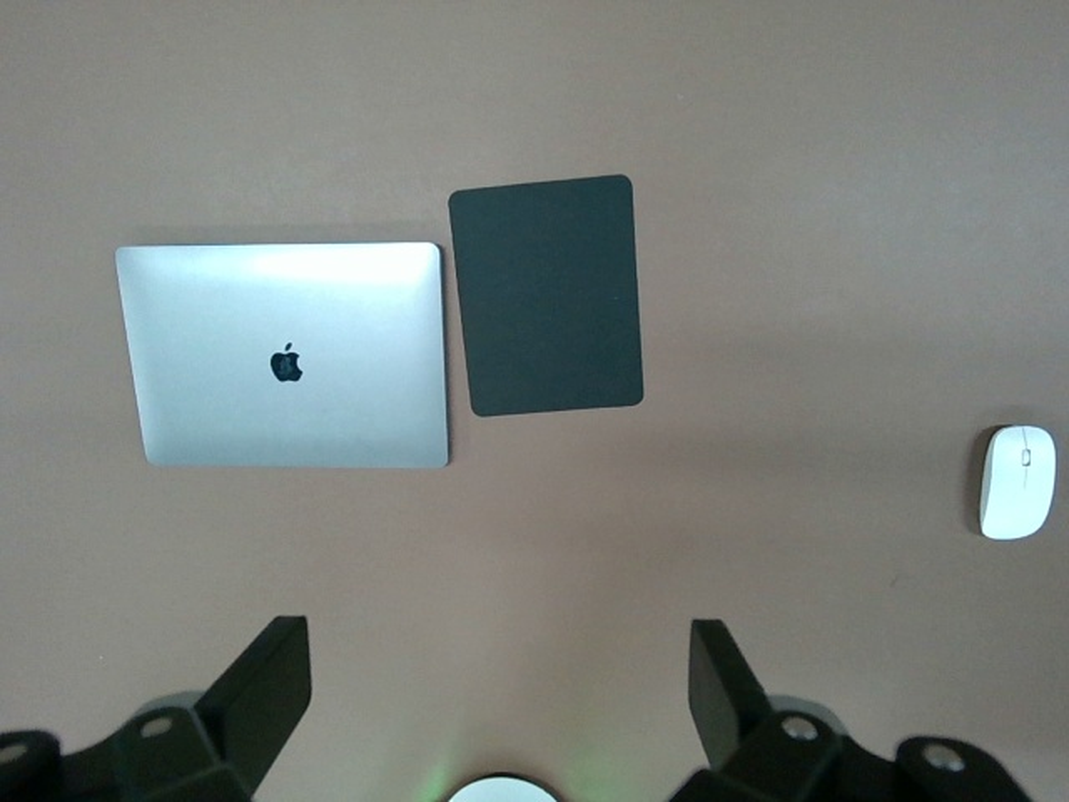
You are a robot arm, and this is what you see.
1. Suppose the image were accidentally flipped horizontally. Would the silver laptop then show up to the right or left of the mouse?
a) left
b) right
b
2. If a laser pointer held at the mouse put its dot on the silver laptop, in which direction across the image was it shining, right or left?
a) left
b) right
a
